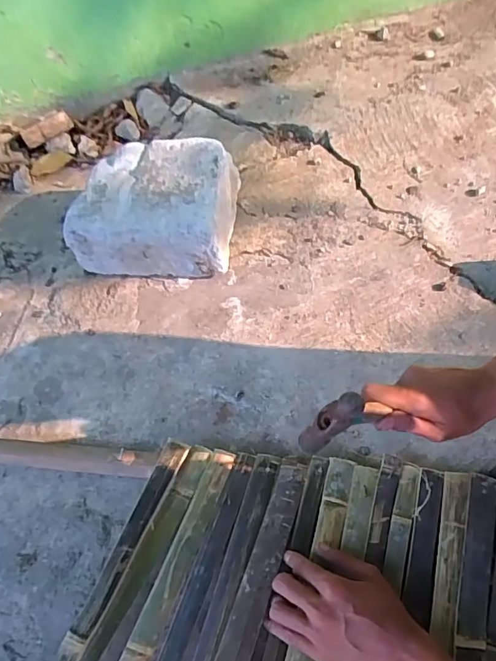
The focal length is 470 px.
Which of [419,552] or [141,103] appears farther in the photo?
[141,103]

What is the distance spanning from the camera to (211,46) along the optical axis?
1.03 m

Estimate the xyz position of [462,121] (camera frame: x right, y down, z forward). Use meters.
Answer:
(0.387, -0.350, 0.861)

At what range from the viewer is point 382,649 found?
1.196ft

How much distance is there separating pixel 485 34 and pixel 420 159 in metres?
0.34

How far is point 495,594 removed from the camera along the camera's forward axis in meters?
0.40

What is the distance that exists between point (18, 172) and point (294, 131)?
0.51 m

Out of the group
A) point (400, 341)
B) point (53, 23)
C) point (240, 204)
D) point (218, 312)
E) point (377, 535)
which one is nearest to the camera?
point (377, 535)

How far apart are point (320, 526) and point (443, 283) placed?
15.77 inches

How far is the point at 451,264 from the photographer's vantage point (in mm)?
702

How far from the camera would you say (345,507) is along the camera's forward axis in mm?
499

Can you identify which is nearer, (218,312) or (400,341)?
(400,341)

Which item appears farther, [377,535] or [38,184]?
[38,184]

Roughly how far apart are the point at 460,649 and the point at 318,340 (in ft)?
1.39

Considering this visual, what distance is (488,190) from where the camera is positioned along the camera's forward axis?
0.77 m

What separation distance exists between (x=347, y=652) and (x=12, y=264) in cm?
80.5

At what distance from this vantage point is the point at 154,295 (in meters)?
0.78

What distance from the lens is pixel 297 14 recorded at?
101.4 centimetres

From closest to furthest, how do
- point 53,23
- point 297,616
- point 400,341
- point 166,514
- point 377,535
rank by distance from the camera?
point 297,616, point 377,535, point 166,514, point 400,341, point 53,23

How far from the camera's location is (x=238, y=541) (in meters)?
0.51

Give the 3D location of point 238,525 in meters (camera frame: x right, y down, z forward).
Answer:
(-0.008, 0.234, 0.520)

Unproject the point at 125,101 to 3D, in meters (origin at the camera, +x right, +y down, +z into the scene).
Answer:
(-0.214, -0.410, 1.060)

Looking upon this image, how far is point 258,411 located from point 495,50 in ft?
2.70
